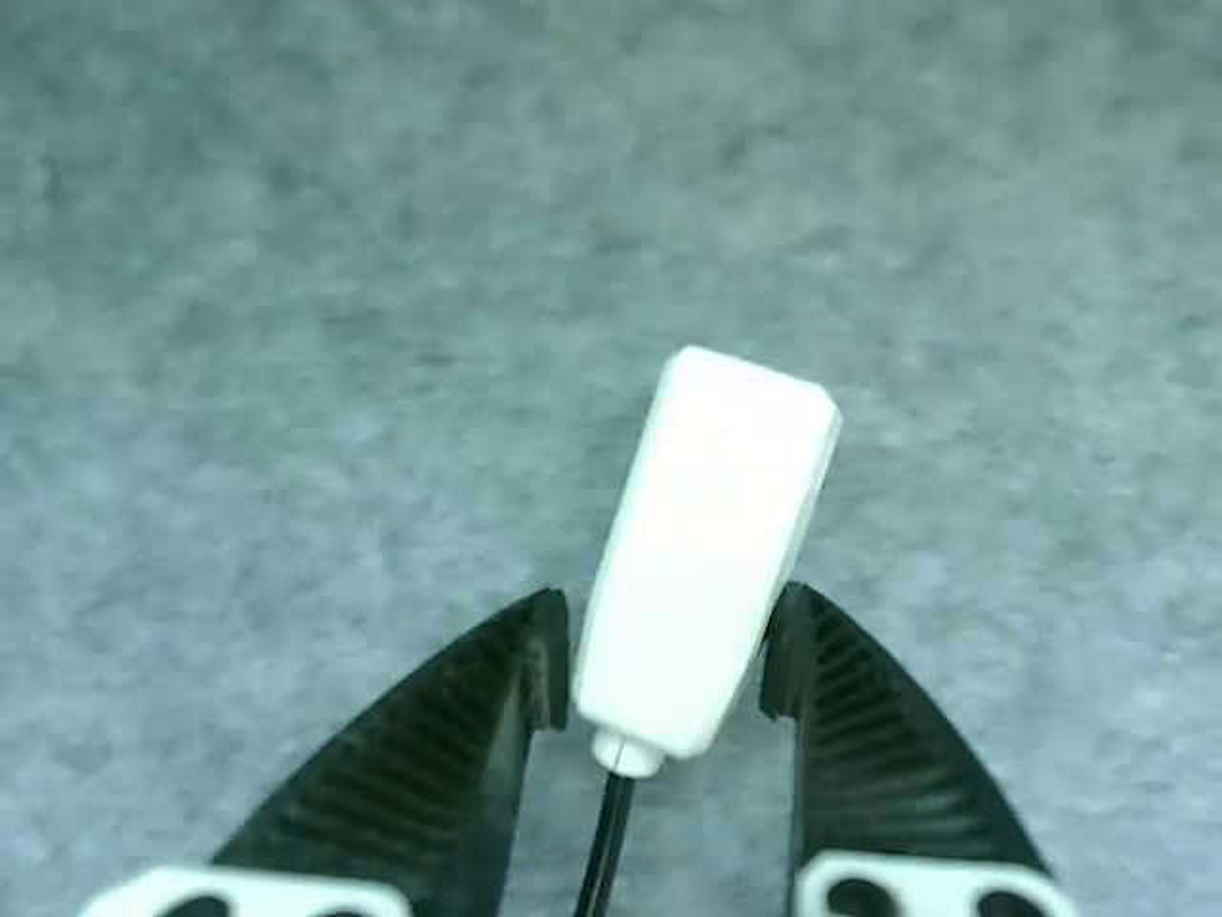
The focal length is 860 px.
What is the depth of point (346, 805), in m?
0.089
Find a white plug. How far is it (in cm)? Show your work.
Pixel: (711, 514)
Edges: (629, 775), (762, 366)
Size in the image = √((762 - 629)² + (775 - 366)²) = 430 px
Actual size ≈ 6.8 cm
Depth = focal length × actual size / size in the image = 860 × 6.8 / 430 = 13.6 cm
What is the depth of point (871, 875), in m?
0.076
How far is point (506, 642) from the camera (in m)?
0.119
